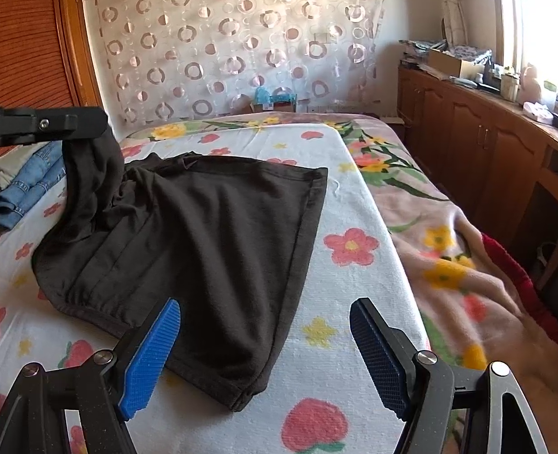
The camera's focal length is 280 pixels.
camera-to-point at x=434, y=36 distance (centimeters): 149.9
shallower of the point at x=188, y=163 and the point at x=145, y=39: point at x=188, y=163
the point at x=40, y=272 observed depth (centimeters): 20.0
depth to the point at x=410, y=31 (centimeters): 151.9
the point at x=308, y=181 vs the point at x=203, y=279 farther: point at x=308, y=181
